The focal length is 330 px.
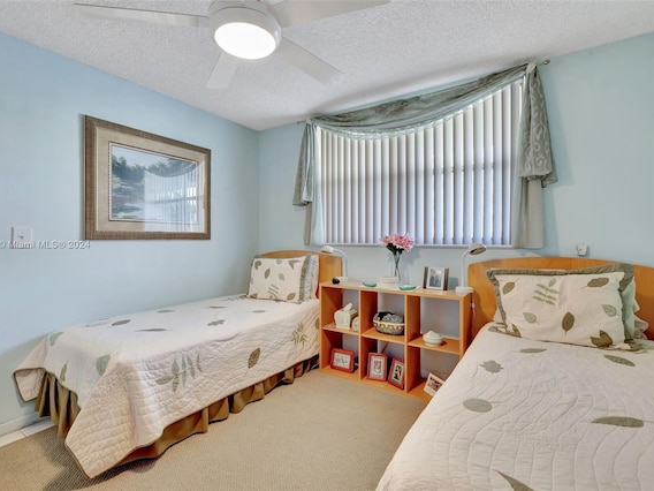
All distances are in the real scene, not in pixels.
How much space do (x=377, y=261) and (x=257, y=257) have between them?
1.28 metres

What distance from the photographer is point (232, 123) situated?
335cm

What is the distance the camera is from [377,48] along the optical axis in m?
2.08

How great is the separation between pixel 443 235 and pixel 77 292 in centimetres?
271

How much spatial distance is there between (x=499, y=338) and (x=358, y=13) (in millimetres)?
1935

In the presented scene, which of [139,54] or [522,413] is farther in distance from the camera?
[139,54]

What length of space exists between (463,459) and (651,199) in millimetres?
2116

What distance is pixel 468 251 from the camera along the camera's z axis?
2.33 meters

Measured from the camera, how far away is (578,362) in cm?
152

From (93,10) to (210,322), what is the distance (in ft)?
5.75

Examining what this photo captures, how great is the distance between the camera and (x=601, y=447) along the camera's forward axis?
88cm

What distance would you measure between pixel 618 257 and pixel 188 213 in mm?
3169

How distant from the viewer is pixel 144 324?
2122 mm

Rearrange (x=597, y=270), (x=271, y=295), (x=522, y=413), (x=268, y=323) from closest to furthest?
(x=522, y=413), (x=597, y=270), (x=268, y=323), (x=271, y=295)

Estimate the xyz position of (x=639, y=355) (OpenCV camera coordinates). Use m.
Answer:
(1.46, 0.52, 1.62)

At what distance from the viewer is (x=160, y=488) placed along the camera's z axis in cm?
146

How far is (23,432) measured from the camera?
74.0 inches

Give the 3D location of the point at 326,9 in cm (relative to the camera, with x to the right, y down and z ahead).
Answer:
(-1, -95, 133)

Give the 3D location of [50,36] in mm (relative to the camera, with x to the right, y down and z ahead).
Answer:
(-1664, -1254, 1887)

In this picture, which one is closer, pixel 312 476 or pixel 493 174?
pixel 312 476

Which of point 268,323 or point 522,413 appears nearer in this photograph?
point 522,413

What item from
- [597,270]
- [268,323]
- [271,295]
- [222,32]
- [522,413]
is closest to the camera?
[522,413]

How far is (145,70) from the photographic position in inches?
90.4
